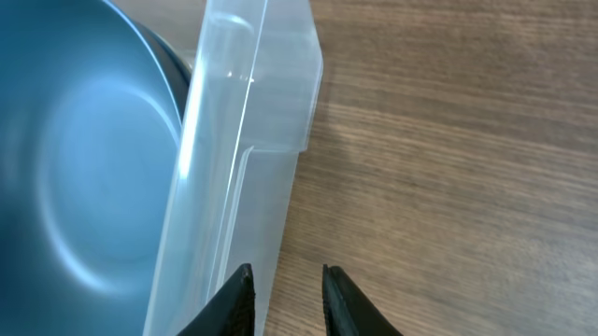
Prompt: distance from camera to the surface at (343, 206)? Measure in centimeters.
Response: 18.6 centimeters

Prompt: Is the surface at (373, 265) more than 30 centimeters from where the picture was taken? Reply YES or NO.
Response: NO

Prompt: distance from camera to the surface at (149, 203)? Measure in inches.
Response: 8.3 inches

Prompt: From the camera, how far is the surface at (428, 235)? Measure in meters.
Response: 0.172 meters

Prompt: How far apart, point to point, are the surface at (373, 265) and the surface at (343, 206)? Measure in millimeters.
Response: 39 millimeters

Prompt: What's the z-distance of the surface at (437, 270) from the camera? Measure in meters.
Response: 0.170 meters

